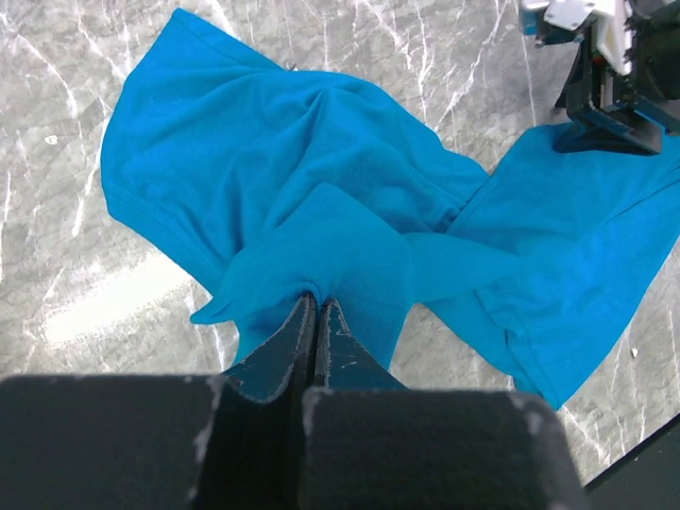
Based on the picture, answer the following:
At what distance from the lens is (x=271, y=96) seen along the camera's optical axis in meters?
0.299

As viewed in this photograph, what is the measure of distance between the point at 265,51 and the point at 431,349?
10.44 inches

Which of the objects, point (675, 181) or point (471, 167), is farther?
point (675, 181)

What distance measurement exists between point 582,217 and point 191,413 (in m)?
0.390

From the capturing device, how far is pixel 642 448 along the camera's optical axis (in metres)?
0.369

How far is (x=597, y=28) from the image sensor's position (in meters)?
0.231

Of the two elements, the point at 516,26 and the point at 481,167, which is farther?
the point at 516,26

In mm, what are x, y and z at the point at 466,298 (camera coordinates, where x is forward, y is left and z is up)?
(334, -103, -32)

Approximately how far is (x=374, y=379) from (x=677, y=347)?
1.449ft

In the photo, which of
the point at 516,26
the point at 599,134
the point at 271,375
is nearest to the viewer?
the point at 271,375

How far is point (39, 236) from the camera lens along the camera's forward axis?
273 mm

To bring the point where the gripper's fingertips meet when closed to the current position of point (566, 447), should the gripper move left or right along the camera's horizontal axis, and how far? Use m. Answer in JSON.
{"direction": "right", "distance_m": 0.023}

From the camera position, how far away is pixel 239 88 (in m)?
0.295

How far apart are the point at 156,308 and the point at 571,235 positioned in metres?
0.332

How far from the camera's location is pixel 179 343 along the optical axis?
28.8 cm

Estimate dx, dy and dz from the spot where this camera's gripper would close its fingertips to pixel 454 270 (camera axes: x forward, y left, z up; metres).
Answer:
(0.151, -0.089, 0.009)

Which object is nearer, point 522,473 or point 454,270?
point 522,473

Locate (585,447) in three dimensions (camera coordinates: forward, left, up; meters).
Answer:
(0.357, -0.215, -0.165)

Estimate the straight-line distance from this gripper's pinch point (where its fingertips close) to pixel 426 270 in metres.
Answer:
0.159

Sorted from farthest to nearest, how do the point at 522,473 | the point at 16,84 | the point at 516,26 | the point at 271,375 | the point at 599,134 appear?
the point at 516,26 > the point at 599,134 > the point at 16,84 > the point at 271,375 > the point at 522,473

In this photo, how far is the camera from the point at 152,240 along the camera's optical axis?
283 millimetres

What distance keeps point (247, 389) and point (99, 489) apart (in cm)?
4.3

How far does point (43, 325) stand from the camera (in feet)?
0.887

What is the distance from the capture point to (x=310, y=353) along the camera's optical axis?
0.098 m

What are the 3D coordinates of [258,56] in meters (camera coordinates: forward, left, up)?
(0.309, 0.060, 0.150)

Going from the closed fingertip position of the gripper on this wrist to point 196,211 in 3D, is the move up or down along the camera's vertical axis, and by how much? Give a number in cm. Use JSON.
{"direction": "up", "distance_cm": 4.9}

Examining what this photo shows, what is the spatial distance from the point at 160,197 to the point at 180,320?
8.6 cm
